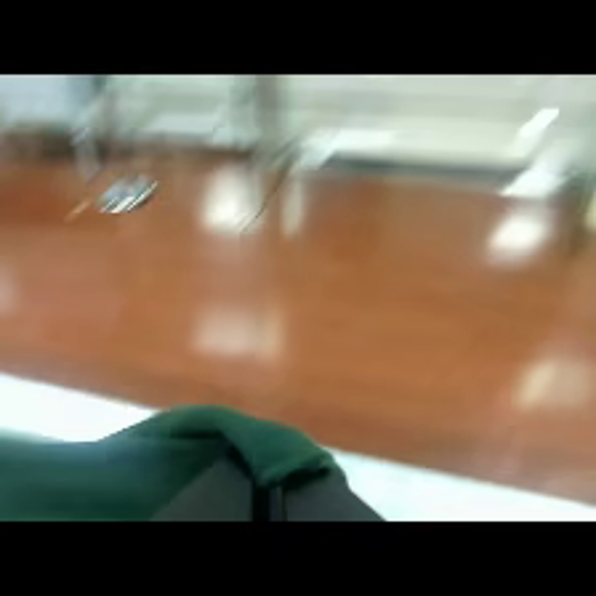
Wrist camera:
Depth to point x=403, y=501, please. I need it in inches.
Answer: Close to 32.4in.
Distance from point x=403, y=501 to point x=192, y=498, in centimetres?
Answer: That's roughly 73.7cm.
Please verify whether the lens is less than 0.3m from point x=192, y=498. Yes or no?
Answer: Yes.
